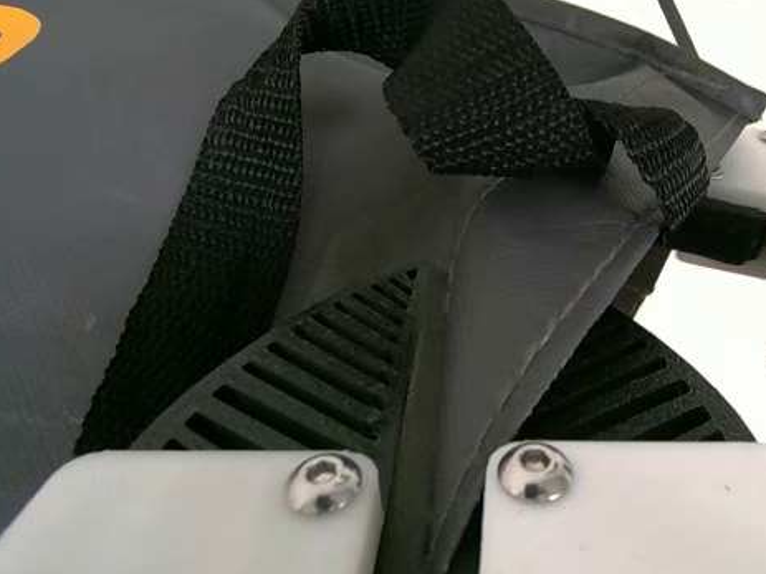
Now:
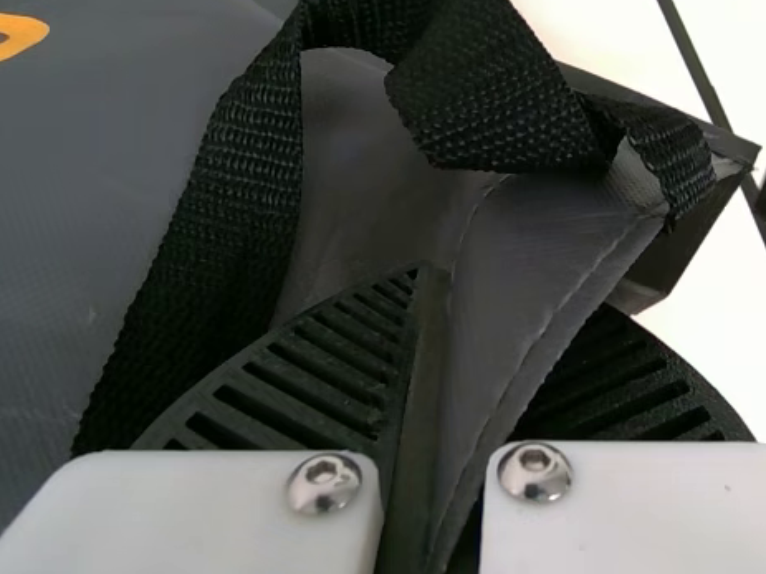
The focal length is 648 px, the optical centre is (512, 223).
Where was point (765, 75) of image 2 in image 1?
[765, 73]
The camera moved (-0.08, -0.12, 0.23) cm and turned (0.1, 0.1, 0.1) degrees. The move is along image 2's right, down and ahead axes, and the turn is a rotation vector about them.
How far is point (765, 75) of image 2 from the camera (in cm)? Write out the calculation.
Match in image 1: (765, 73)
Lens distortion: small
With the camera's turn undone = (765, 73) rotated by (-0.1, -0.1, -0.1) degrees = (763, 74)
Disparity in x = 763 - 765 = -2 px, too small to triangulate
Depth ≈ 57.2 cm
